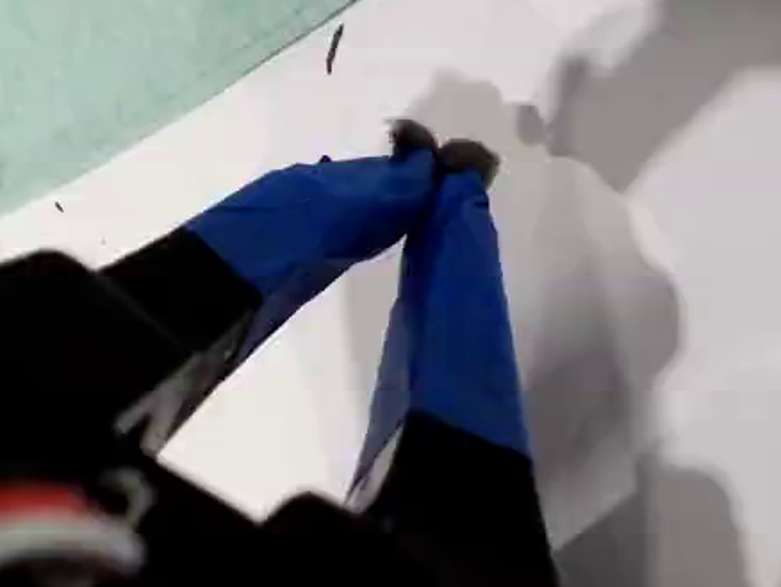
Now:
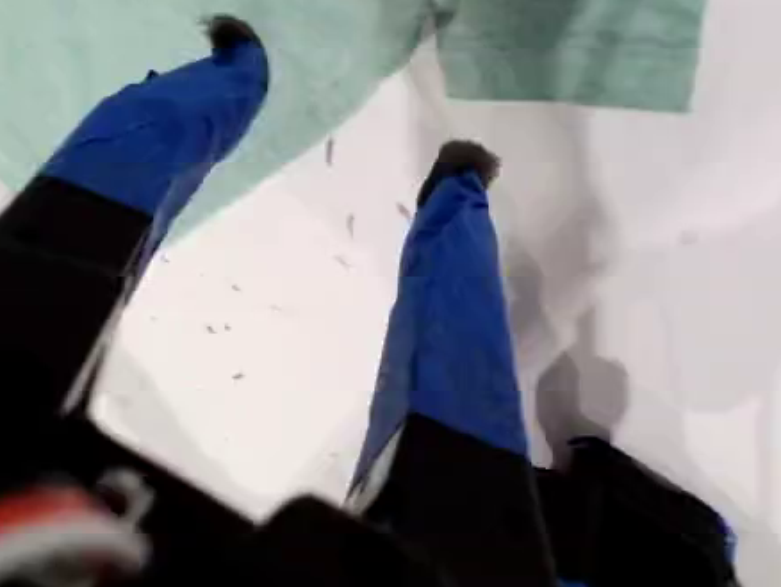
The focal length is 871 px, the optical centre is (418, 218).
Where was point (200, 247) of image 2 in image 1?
[100, 228]
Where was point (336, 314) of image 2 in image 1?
[262, 379]
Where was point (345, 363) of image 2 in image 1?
[257, 462]
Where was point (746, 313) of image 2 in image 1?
out of view
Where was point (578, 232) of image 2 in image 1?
[676, 319]
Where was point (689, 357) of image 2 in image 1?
out of view
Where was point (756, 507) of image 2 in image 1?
out of view
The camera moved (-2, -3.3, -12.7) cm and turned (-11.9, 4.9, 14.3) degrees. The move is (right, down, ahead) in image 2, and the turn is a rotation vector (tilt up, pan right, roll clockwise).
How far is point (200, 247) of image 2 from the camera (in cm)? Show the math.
In image 1: (100, 228)
Lens distortion: small
Without the rotation = (100, 228) rotated by (11.9, -4.9, -14.3) degrees = (0, 136)
Parallax in x = 0 - 200 = -200 px
Pixels from centre = 0 - 418 = -418 px
Depth = (focal length * move right - pixels from centre * move ahead) / parallax = (871 * (-2) - (-418) * (-12.7)) / (-200) = (-1742 - 5308.6) / (-200) = -7050.6 / (-200) = 35.3 cm
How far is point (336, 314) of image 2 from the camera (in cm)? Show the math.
In image 1: (262, 379)
Lens distortion: small
Without the rotation = (262, 379) rotated by (11.9, -4.9, -14.3) degrees = (211, 242)
Parallax in x = 211 - 336 = -125 px
Pixels from centre = 211 - 418 = -207 px
Depth = (focal length * move right - pixels from centre * move ahead) / parallax = (871 * (-2) - (-207) * (-12.7)) / (-125) = (-1742 - 2628.9) / (-125) = -4370.9 / (-125) = 35.0 cm
